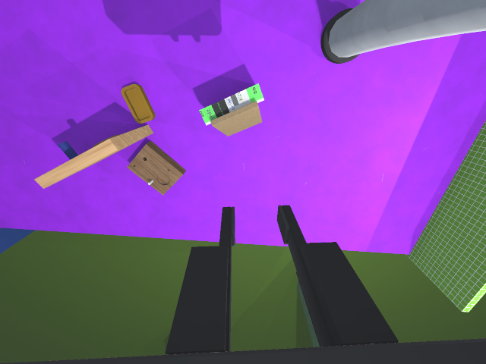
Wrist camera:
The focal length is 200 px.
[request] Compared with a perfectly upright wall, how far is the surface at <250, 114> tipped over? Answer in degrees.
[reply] around 22°
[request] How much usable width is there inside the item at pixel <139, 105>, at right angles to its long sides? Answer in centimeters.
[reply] around 3 cm
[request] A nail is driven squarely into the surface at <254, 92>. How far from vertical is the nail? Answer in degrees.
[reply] around 0°
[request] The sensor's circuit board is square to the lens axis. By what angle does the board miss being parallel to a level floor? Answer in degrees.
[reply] around 25°
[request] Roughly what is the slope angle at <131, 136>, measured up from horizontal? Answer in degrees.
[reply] around 90°
